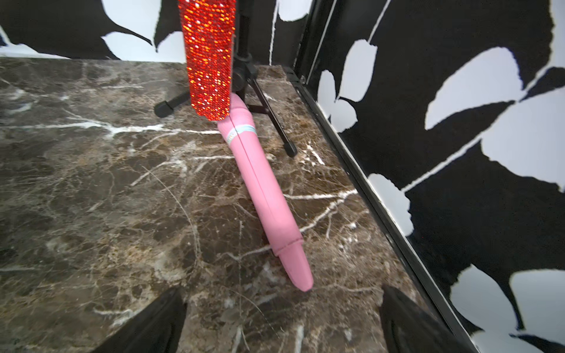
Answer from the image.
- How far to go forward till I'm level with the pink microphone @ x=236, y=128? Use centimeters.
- Roughly 17.3 centimeters ahead of the tips.
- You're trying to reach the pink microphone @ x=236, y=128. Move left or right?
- It's left for the pink microphone @ x=236, y=128.
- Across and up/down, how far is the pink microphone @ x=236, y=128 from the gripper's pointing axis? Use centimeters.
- It's 5.3 centimeters left and 3.6 centimeters up in the gripper's frame.
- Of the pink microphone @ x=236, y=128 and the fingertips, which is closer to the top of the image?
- The pink microphone @ x=236, y=128 is nearer the top of the image than the fingertips.
